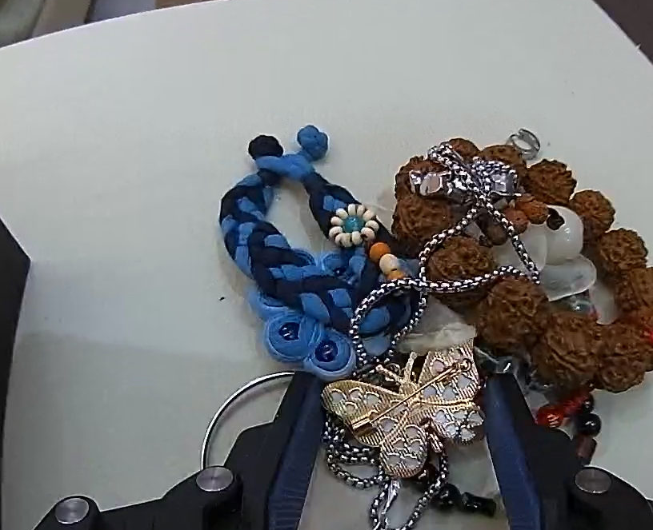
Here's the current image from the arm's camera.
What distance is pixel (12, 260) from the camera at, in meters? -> I'd say 0.131 m.
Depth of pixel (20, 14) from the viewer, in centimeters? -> Its depth is about 44.5 cm.
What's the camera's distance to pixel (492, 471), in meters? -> Its depth is about 0.118 m.
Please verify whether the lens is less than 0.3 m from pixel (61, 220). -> yes
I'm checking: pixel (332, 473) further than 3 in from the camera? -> yes
